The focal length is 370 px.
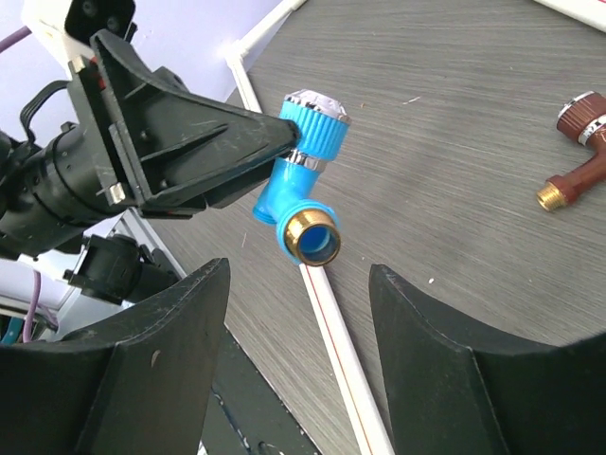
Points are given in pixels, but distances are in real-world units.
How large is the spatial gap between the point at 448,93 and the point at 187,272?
1.471 feet

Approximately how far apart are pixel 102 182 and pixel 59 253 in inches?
12.70

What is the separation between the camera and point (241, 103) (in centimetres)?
72.3

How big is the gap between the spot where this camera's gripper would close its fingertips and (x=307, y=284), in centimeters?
26.4

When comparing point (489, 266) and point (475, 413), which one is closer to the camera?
point (475, 413)

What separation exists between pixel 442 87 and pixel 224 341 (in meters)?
0.41

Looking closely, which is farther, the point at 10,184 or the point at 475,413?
the point at 10,184

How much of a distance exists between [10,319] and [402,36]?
0.87 meters

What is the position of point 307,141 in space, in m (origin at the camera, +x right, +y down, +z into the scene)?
(0.001, -0.044, 0.190)

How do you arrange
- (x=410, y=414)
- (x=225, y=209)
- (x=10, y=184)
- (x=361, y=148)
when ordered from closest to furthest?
(x=410, y=414) < (x=10, y=184) < (x=361, y=148) < (x=225, y=209)

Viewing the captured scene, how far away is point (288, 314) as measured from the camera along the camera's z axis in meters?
0.43

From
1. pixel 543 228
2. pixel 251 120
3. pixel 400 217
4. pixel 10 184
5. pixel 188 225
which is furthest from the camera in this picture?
pixel 188 225

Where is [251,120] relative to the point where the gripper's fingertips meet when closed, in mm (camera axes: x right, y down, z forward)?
(-24, -72, 40)

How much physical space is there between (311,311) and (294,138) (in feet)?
0.89

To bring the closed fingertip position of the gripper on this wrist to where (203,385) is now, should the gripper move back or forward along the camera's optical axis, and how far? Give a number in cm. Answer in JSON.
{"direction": "back", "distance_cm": 3.5}

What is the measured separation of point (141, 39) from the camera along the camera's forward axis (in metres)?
0.69

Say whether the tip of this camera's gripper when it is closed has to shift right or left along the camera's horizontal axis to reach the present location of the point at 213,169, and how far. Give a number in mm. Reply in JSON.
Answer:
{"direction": "left", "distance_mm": 45}

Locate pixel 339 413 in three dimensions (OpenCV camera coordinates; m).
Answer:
(0.033, 0.176, 0.348)

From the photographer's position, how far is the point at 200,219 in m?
0.63

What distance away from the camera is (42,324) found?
0.74m

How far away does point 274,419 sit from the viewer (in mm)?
382

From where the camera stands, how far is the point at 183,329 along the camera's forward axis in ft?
0.31

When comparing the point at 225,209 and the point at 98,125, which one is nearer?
the point at 98,125

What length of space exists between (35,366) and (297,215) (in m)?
0.12

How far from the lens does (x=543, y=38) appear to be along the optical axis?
1.291 feet

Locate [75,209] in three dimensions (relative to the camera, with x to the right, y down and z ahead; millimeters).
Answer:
(-140, -11, 225)

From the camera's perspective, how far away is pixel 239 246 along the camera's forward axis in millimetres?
540
